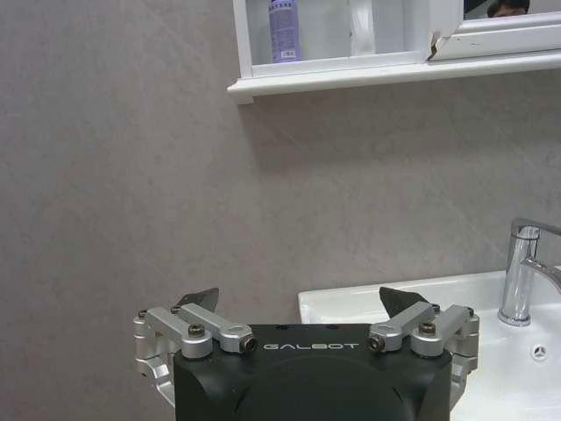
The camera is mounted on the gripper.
how far away is point (182, 214) from the camera in this shot
=> Approximately 653 mm.
Give the depth of point (357, 303) relative to the camera.
=> Approximately 663 mm.
At what distance from the camera does point (525, 179) appear?
=> Approximately 655 mm.
Is it more than 400 mm from the camera to point (88, 174)? Reply YES or NO.
=> YES.
is the camera less than 300 mm away from point (292, 165)
Reply YES or NO.
=> NO.
How far is point (351, 250) from where the picture was taken?
=> Approximately 675 mm.
Compute the depth of point (148, 219) in camera coordinates.
=> Approximately 654 mm.
